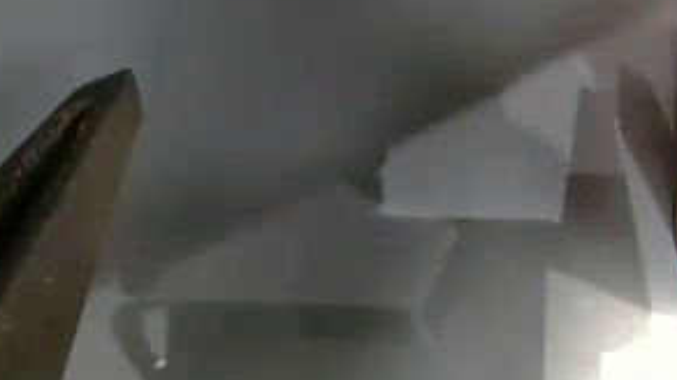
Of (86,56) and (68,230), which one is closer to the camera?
(68,230)

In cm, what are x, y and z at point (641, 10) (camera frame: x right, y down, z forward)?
(7.7, -4.6, 18.6)

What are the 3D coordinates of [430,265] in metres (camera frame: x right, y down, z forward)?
(0.021, 0.017, 0.174)

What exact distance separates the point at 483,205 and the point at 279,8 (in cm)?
7.0

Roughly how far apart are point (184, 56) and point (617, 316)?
0.119m

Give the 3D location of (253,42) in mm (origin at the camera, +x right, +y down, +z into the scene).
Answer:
(-21, -36, 186)

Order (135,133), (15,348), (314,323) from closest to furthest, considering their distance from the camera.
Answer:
(15,348) → (135,133) → (314,323)

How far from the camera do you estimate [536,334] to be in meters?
0.170

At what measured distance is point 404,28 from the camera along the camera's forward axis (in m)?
0.186

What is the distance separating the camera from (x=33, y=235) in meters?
0.094

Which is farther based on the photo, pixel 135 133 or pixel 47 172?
pixel 135 133

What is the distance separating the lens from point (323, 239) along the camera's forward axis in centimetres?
17.6

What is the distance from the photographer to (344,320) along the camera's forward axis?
6.78 inches

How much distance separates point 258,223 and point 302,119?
0.089 ft

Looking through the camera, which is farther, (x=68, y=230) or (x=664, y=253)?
(x=664, y=253)

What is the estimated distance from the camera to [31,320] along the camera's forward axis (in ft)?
0.306

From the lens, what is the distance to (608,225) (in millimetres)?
175

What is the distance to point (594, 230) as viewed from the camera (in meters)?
0.175

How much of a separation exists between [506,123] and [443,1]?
0.035 m

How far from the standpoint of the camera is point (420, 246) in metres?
0.175

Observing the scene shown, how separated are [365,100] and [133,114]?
6.7cm

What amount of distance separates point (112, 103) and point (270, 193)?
0.204 ft

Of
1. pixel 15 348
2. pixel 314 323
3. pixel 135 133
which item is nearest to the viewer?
pixel 15 348
